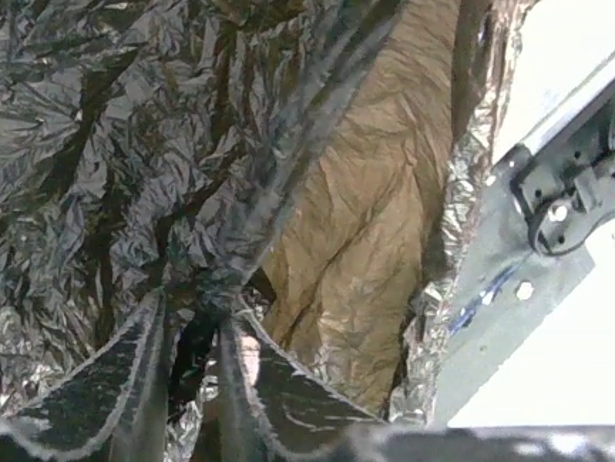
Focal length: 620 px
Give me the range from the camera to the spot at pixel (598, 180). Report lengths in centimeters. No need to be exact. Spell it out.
Forty-five centimetres.

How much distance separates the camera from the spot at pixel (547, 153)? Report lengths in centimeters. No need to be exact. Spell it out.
Forty-three centimetres.

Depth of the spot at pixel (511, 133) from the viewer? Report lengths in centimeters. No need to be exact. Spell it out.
Forty-two centimetres.

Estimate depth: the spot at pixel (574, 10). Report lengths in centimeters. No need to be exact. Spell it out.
Forty-two centimetres.

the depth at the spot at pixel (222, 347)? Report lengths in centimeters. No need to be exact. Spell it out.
Eleven centimetres.

